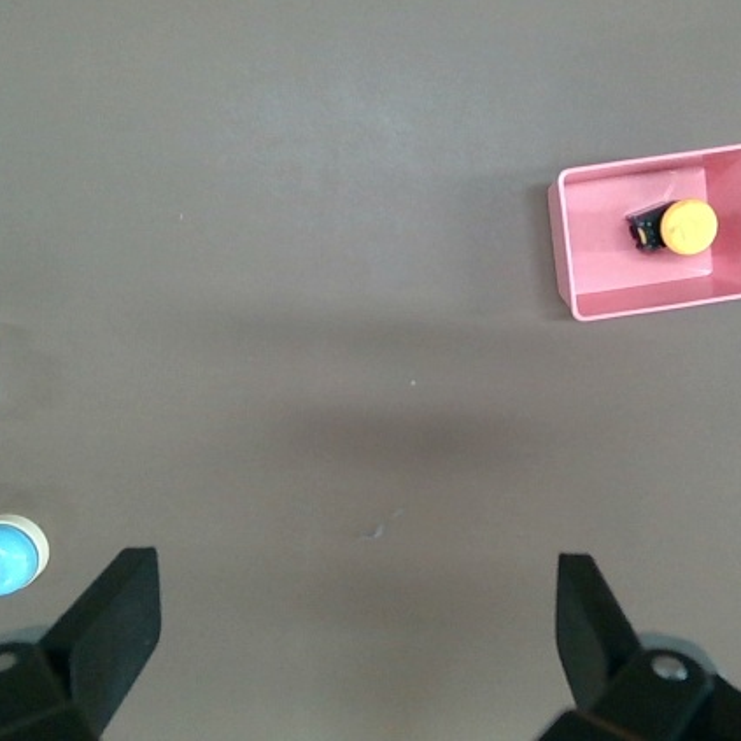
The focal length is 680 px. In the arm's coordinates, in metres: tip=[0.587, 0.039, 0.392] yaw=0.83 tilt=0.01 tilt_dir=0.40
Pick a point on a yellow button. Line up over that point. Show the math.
Yellow button: at (691, 226)
Where the gripper would land: (384, 337)
Error right in the image ≈ 0.214 m
Error up in the image ≈ 0.086 m
Image right, in the arm's axes = (cos(yaw), sin(yaw)) = (cos(0.83), sin(0.83)) = (0.675, 0.738)
Image up, in the arm's axes = (-sin(yaw), cos(yaw)) = (-0.738, 0.675)
Move = error right × image right + error up × image up = 0.214 × (0.675, 0.738) + 0.086 × (-0.738, 0.675) = (0.081, 0.216) m
Target = tip + move = (0.587, 0.039) + (0.081, 0.216) = (0.668, 0.255) m
Distance to move = √(0.081² + 0.216²) = 0.231 m
Lined up before the move (within 0.02 m)? 0.231 ≥ 0.02, so no
